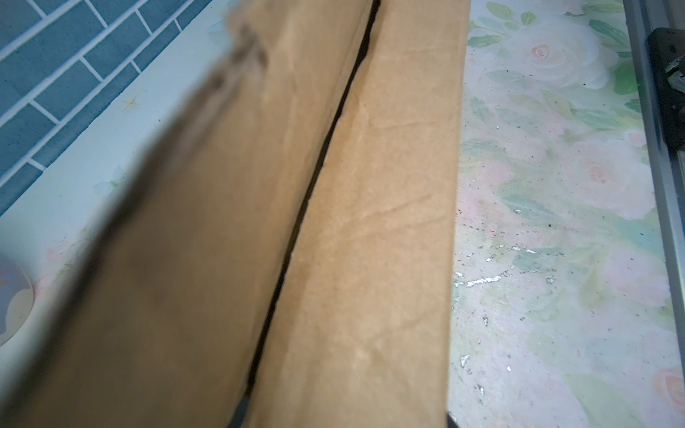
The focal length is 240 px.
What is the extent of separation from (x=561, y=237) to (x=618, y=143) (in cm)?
14.2

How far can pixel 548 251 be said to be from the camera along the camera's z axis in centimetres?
22.8

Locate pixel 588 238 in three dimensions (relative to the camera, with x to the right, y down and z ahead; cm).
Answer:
(24.4, 0.4, 22.9)

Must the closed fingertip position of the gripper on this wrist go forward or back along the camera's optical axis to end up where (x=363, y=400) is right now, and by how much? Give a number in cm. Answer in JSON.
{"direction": "back", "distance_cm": 1.8}

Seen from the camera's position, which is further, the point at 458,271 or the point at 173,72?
the point at 173,72

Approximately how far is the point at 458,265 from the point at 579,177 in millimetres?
168

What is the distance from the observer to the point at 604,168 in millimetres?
258

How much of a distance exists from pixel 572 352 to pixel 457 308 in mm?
89

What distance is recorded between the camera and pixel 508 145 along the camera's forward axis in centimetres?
28.0

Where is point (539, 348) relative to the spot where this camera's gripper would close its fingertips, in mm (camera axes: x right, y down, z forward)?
(171, 37, 103)

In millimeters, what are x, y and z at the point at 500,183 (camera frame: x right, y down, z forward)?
(183, -51, 261)

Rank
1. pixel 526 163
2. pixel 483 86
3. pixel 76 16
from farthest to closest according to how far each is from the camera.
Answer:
1. pixel 76 16
2. pixel 483 86
3. pixel 526 163

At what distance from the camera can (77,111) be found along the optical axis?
37.8cm

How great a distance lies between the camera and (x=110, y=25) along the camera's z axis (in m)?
0.383

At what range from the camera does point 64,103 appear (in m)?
0.361

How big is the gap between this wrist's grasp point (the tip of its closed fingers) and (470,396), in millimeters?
160

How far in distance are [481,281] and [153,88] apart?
52.9cm

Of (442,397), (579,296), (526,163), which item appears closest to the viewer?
(442,397)

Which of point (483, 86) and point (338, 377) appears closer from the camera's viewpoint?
point (338, 377)

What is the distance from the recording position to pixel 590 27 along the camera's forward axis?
1.153 feet

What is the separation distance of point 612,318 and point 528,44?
0.357 m

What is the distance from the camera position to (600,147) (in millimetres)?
269

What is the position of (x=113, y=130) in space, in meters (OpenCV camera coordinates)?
(-0.326, -0.145, 0.357)

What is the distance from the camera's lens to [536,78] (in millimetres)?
321

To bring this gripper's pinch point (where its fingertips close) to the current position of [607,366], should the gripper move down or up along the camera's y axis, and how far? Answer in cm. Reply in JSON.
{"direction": "down", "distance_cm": 4.6}

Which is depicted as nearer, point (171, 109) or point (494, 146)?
point (494, 146)
